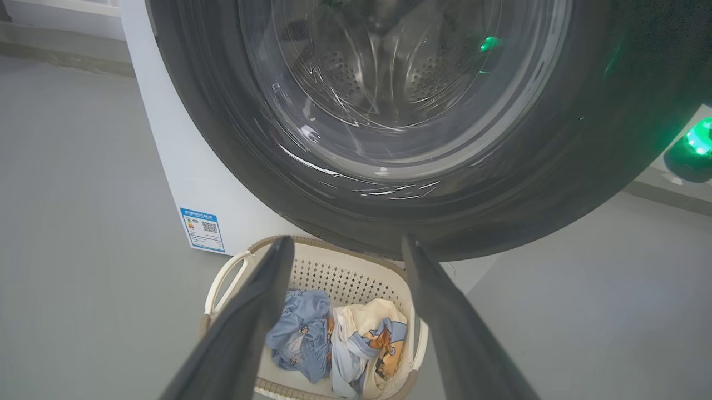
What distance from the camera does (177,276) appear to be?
0.51m

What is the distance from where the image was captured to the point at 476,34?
0.957 feet

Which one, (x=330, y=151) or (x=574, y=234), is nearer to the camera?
(x=330, y=151)

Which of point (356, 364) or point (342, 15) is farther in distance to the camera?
point (356, 364)

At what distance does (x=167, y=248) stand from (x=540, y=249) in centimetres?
91.1

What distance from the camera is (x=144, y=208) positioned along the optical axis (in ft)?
2.02

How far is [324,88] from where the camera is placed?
36.1 centimetres

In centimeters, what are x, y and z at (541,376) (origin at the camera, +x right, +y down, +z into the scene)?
(34.4, 33.9, 48.4)

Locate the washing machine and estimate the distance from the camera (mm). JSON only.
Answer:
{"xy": [164, 153], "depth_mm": 396}

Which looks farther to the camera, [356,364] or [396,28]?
[356,364]

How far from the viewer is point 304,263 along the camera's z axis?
0.49 metres

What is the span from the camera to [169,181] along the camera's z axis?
16.99 inches

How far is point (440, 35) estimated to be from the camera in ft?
1.01

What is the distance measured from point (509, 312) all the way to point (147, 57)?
2.473ft

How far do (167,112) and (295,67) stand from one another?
0.18 metres

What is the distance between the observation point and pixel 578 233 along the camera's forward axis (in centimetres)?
81.9

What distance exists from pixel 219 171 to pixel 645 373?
0.90 m

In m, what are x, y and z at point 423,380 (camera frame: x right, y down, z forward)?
(0.115, 0.316, 0.452)
